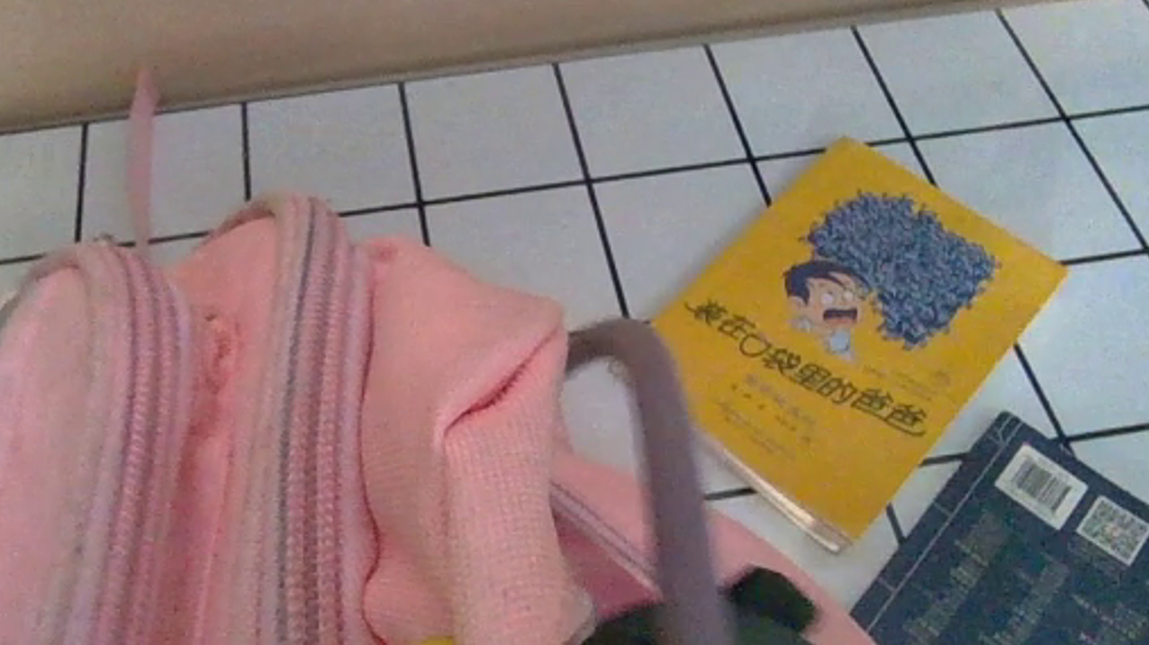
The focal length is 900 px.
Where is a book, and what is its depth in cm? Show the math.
Pixel: (849, 322)
Edges: (736, 242), (952, 414)
Apparent size = √((952 − 736)² + (414 − 242)²) = 276 px
Actual size ≈ 13.9 cm
Distance = focal length × actual size / apparent size = 900 × 13.9 / 276 = 45.3 cm
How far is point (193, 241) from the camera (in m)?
0.515
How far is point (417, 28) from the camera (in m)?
0.565
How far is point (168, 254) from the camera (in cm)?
51.1
